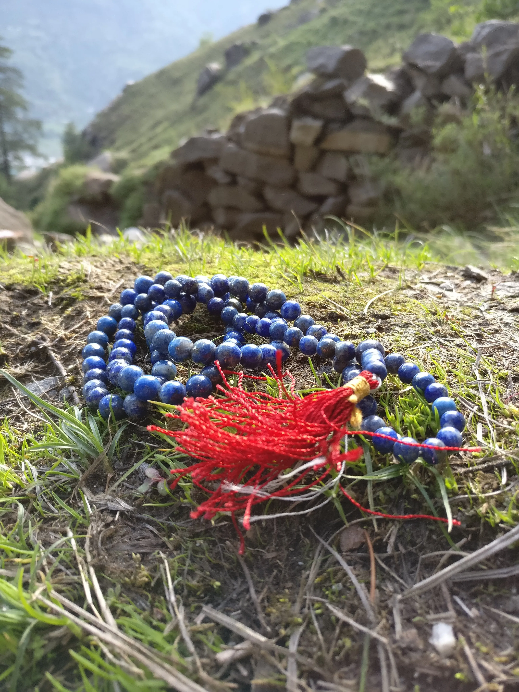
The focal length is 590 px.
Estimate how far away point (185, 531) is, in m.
0.57
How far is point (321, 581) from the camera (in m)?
0.53
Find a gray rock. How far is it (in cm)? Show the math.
Location: (257, 166)
Edges: (221, 155), (294, 177)
Apparent span = sqrt((294 - 221)^2 + (177 - 155)^2) = 76 px
Physical span: about 37.0 cm
Depth = focal length * physical span / apparent span = 590 * 37.0 / 76 = 287.2 cm
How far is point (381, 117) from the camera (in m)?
2.51
